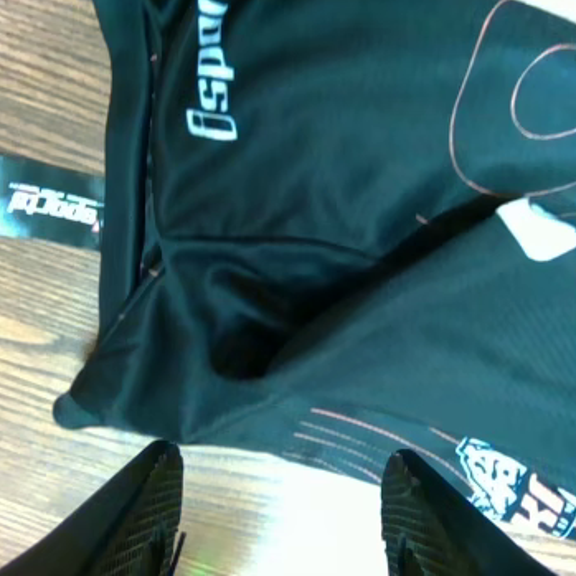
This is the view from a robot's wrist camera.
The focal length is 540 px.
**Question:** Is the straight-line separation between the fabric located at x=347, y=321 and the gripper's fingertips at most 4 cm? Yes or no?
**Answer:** no

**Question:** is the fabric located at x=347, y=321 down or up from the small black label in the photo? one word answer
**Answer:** down

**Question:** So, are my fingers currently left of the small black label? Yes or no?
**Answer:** no

